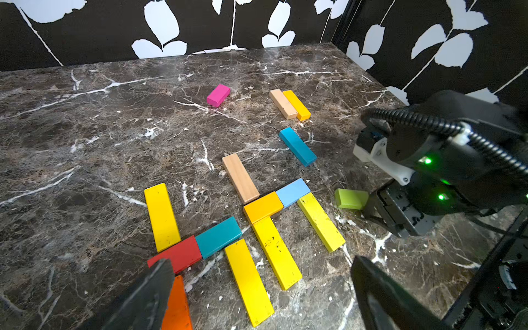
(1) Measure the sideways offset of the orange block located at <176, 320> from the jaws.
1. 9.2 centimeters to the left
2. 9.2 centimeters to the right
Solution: 1. 9.2 centimeters to the left
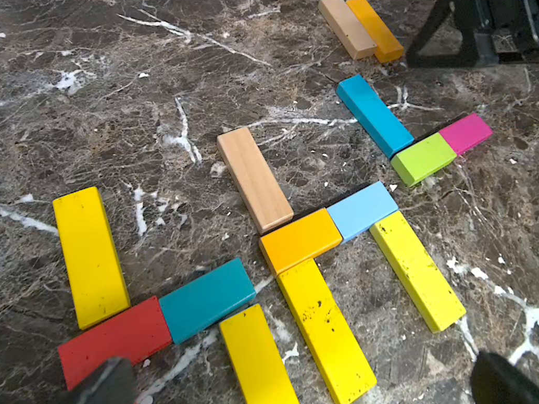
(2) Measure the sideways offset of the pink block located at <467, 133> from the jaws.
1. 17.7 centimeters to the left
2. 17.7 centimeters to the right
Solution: 2. 17.7 centimeters to the right
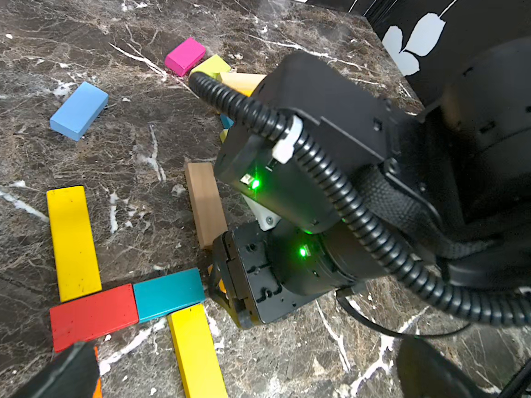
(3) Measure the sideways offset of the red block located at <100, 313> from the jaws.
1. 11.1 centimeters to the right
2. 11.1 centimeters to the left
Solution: 2. 11.1 centimeters to the left
